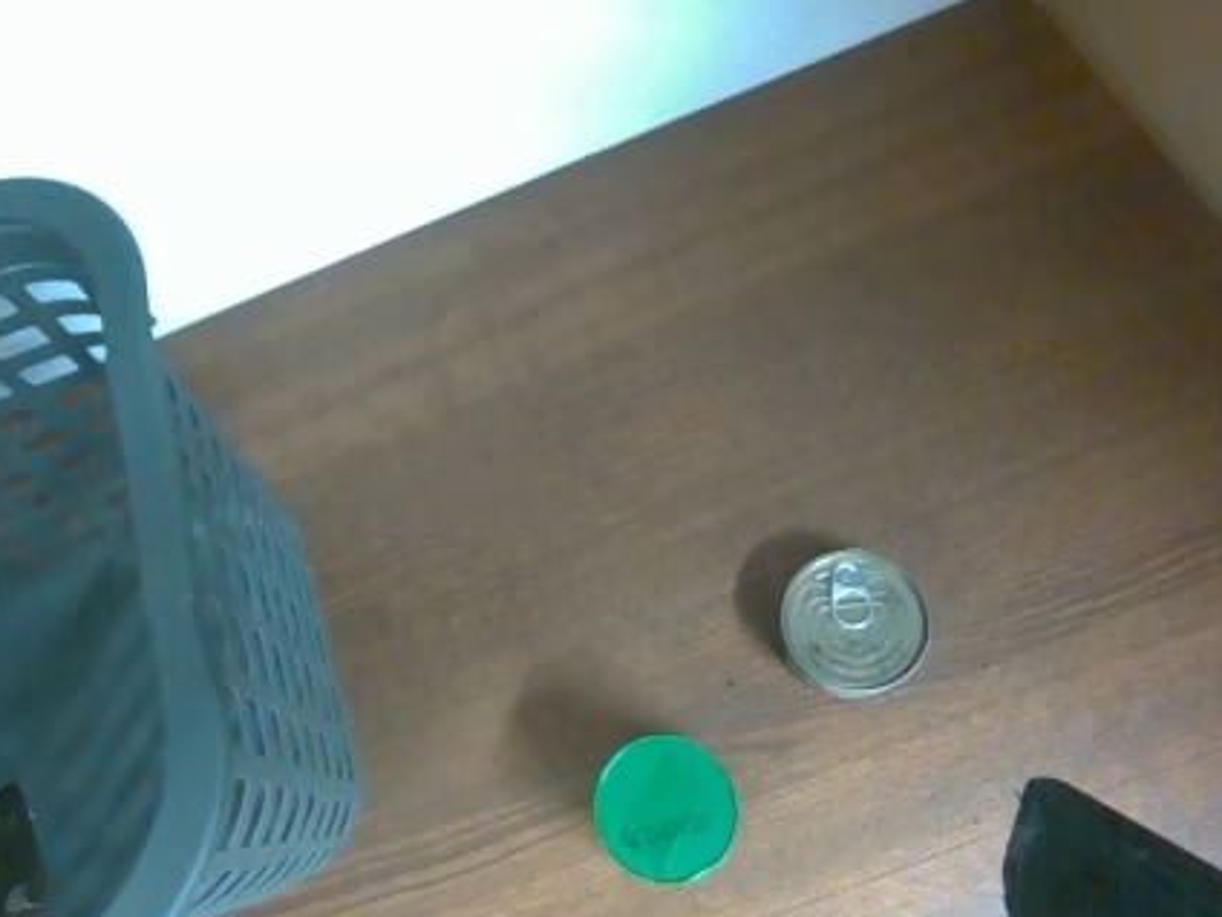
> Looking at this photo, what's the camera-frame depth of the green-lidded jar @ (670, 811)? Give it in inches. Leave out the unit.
16.8
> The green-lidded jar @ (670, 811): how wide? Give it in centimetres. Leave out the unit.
6.5
